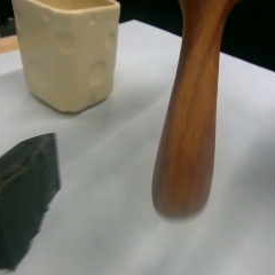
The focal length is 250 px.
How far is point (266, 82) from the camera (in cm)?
43.8
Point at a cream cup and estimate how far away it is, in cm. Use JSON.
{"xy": [67, 52], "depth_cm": 22.9}
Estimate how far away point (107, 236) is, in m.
0.183
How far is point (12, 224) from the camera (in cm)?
6.4
